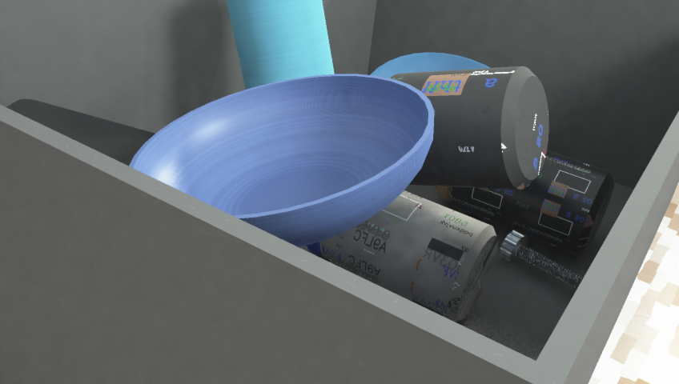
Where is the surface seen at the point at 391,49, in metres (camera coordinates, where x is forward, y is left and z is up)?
(0.854, -0.066, 0.179)

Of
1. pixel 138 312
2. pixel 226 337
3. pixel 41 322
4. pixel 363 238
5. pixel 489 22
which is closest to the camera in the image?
pixel 226 337

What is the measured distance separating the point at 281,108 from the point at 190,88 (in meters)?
0.203

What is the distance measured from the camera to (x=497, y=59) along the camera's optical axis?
783 millimetres

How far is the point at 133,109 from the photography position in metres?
0.556

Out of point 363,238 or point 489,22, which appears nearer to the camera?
point 363,238

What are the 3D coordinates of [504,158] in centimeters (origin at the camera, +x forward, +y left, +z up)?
(38.7, -9.4, 1.9)

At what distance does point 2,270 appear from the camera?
34.8cm

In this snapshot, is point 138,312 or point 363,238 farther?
point 363,238

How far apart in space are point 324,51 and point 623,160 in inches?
15.64

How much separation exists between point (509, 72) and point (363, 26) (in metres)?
0.462

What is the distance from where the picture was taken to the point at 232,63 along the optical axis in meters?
0.644

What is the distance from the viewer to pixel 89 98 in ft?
1.686

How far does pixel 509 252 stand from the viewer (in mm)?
597

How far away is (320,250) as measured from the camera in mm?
555

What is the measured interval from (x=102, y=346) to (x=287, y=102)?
7.37 inches

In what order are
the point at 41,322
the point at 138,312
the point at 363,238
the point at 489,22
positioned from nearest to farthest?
the point at 138,312, the point at 41,322, the point at 363,238, the point at 489,22

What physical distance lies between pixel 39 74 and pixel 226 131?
15.1 cm

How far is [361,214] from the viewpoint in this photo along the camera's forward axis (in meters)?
0.307

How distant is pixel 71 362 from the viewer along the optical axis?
346mm

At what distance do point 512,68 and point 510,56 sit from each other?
39.1 cm

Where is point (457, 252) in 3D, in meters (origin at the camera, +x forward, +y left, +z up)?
(0.490, -0.085, -0.044)

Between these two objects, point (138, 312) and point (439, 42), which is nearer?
point (138, 312)
